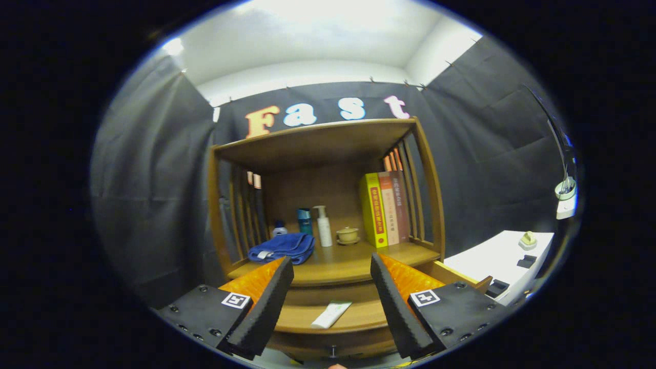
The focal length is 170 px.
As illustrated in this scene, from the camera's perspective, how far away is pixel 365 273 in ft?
1.089

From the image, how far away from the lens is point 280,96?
1.301 meters

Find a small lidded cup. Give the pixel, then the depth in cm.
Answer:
(348, 236), 60.9 cm

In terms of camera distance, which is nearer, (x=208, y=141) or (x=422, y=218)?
(x=422, y=218)

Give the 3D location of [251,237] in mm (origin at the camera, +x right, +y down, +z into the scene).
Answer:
(-286, 189, 530)

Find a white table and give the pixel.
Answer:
(505, 261)

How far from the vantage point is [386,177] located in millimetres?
552

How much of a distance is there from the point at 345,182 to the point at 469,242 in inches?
45.49

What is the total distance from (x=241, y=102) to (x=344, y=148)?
1.529 m

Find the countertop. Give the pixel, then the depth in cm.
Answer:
(343, 267), 39.2 cm

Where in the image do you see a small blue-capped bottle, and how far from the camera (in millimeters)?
[279, 229], 658 millimeters

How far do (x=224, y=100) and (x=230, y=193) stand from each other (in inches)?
68.33

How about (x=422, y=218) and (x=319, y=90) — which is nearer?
(x=422, y=218)

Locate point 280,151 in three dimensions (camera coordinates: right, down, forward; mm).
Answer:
(-166, -145, 510)

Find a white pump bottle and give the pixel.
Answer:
[323, 226]

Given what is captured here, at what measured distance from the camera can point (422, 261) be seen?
1.075ft

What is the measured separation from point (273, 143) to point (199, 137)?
118.1 centimetres

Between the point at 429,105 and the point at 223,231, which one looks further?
the point at 429,105

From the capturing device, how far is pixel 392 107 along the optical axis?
3.988 ft

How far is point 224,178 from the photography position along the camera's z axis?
107.6 centimetres

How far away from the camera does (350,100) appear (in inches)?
48.82

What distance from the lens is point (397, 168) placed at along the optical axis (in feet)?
1.869
